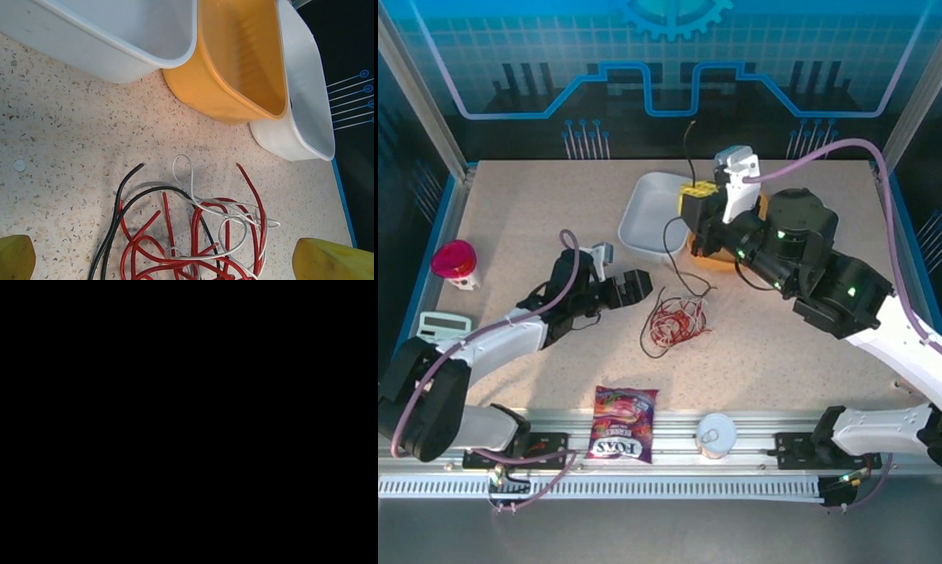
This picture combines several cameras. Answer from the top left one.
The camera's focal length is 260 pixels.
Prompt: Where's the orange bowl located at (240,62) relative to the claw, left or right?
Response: Right.

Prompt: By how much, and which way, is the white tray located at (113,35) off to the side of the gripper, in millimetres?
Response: Left by 31 millimetres.

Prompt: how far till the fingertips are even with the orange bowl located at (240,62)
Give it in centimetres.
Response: 32.6 centimetres.

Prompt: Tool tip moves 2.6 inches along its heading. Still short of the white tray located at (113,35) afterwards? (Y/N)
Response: Y.

